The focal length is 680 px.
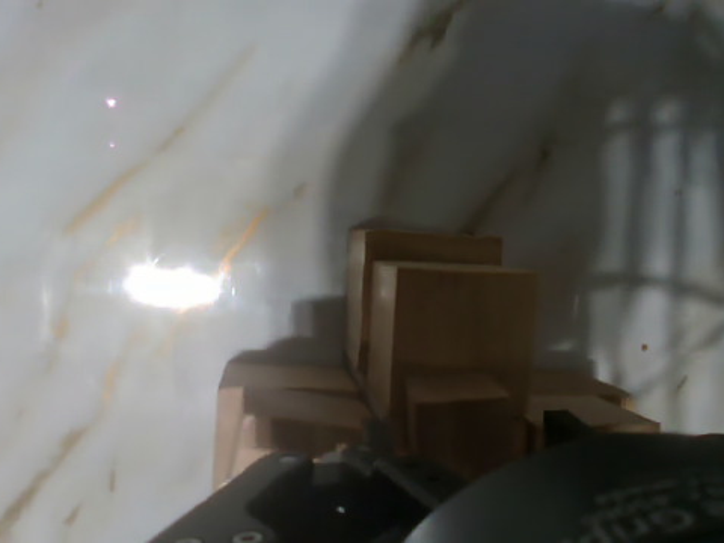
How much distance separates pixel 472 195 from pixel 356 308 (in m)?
0.094

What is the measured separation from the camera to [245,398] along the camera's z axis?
0.809 feet

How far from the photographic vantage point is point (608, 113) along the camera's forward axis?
0.348m

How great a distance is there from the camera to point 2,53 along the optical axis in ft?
1.002

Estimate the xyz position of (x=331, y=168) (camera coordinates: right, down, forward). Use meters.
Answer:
(-0.015, -0.050, 0.330)

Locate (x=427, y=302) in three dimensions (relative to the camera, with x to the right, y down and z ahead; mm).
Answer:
(22, 10, 230)

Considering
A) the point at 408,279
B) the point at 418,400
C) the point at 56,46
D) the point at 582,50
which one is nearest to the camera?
the point at 418,400

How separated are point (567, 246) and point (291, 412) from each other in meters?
0.185

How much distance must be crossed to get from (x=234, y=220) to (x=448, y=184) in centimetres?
10.7

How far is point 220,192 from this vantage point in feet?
1.060

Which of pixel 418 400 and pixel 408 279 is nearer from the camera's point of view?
pixel 418 400

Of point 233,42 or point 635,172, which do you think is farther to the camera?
point 635,172

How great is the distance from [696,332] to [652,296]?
3.2cm

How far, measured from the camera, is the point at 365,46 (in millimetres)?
329

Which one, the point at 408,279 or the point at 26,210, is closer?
the point at 408,279

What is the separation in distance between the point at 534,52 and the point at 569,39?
0.019m

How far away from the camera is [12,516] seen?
318mm

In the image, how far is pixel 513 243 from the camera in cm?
34.6

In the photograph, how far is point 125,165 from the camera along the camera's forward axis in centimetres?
31.6

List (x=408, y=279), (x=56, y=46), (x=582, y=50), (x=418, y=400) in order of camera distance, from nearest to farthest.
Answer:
(x=418, y=400) → (x=408, y=279) → (x=56, y=46) → (x=582, y=50)

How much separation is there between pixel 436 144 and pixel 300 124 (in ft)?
0.221

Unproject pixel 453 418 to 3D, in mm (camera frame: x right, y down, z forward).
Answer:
(28, 45, 209)

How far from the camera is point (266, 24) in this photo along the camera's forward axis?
0.321 meters
